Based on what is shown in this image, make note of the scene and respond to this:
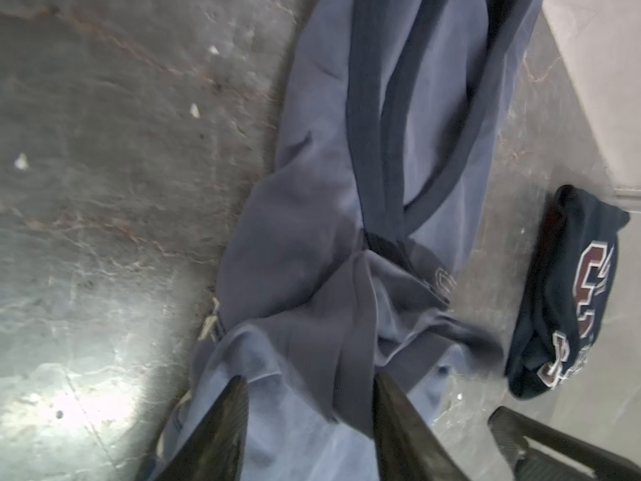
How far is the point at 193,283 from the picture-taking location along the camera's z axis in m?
0.126

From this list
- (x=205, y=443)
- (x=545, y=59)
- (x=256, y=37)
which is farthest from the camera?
(x=545, y=59)

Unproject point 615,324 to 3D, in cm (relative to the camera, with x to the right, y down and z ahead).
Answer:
(53.5, 14.2, 53.8)

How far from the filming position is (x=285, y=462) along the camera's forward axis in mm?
150

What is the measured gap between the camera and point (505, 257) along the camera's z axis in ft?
1.000

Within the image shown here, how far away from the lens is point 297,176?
0.136 metres

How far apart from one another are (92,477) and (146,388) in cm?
3.8

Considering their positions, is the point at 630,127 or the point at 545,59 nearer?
the point at 545,59

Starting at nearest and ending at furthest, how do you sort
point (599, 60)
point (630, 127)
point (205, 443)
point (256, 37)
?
1. point (205, 443)
2. point (256, 37)
3. point (599, 60)
4. point (630, 127)

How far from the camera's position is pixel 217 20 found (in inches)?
4.43

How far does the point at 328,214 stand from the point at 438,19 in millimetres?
117

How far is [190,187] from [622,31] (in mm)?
423

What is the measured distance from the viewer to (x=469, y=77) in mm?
195

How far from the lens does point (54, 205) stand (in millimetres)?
94

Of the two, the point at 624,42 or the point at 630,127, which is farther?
the point at 630,127

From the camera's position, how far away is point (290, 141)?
0.439 feet

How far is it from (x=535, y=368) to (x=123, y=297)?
416 mm

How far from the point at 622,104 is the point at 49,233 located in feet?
1.879

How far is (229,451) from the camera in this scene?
7.3cm

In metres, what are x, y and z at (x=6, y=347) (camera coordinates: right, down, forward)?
(-0.108, 0.034, 0.094)

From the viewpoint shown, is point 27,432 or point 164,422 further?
point 164,422

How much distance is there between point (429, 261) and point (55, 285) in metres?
0.205

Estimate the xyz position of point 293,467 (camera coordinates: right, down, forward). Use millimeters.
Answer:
(-15, 114, 153)
